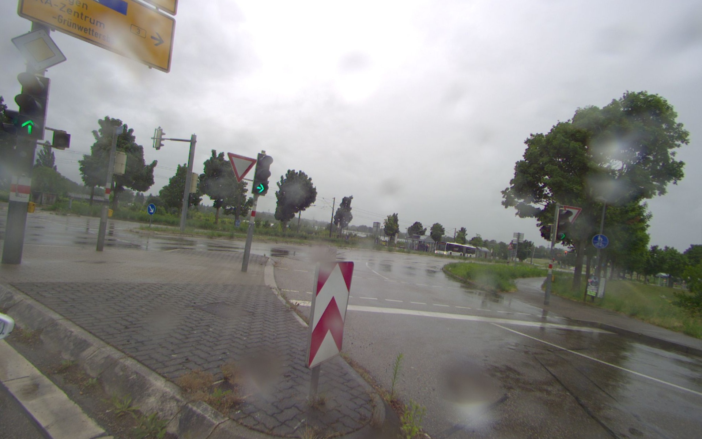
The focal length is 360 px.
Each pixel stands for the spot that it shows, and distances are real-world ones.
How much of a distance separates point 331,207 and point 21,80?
185ft

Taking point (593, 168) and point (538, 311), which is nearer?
point (538, 311)

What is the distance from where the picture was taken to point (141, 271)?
26.1ft

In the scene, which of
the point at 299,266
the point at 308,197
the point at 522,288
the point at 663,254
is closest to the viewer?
the point at 299,266

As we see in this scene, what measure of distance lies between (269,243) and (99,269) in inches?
664

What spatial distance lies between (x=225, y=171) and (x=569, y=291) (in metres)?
37.6

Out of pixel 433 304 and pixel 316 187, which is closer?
pixel 433 304

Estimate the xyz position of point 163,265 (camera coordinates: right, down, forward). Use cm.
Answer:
(-481, 89, 917)

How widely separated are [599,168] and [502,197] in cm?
592

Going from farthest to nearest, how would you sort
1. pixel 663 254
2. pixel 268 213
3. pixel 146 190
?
1. pixel 663 254
2. pixel 146 190
3. pixel 268 213

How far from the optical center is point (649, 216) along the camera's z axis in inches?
938

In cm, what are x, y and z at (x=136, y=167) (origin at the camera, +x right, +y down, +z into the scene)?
(-2296, -631, 3843)

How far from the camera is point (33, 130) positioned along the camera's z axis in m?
6.61

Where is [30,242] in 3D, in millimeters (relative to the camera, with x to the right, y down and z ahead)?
(-9027, 365, 10120)

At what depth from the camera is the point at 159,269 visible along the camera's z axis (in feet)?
28.1

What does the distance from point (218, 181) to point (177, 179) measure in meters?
17.5

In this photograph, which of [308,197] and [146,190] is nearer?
[146,190]

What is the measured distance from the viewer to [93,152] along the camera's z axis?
35.8m

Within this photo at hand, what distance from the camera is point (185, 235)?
20.0m

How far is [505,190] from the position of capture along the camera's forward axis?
69.4ft

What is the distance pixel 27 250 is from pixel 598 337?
45.7ft

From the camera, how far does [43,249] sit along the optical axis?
30.1 ft

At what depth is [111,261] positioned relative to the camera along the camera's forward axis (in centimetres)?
872
